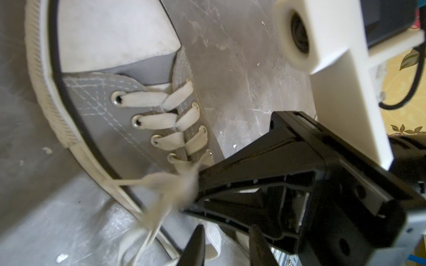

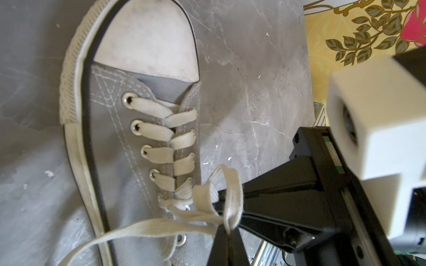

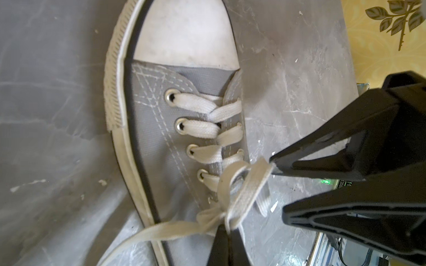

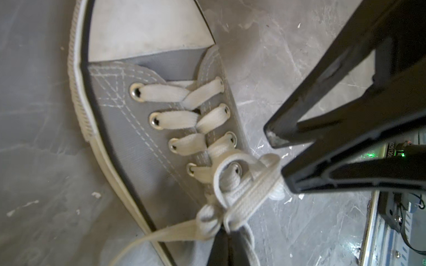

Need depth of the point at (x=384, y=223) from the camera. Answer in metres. 0.268 m, roughly.
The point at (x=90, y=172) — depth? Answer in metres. Estimated at 0.115 m.
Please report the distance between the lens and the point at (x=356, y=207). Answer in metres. About 0.243 m from the camera.
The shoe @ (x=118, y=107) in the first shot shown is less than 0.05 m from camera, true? No
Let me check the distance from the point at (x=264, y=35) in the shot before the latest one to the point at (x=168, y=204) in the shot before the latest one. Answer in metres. Best guess: 0.193 m.
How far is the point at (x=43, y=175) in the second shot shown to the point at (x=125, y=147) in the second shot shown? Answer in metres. 0.048 m or so.
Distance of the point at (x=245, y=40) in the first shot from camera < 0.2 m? No
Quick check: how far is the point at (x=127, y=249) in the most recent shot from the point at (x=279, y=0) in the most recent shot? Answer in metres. Estimated: 0.264 m.
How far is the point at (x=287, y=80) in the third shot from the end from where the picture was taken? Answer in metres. The camera is 0.356 m from the point at (x=287, y=80) in the third shot from the end.
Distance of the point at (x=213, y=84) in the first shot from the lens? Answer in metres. The point at (x=213, y=84) in the first shot sits about 0.209 m away.
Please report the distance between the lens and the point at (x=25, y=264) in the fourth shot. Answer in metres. Estimated at 0.100 m.
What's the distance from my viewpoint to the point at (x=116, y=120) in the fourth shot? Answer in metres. Maybe 0.097 m.
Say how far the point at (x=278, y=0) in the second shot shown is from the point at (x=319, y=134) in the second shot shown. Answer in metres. Close to 0.272 m.
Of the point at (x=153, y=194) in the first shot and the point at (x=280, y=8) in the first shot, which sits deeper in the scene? The point at (x=153, y=194) in the first shot is deeper.
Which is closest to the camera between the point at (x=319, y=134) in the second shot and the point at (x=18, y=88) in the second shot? The point at (x=18, y=88) in the second shot, it seems.
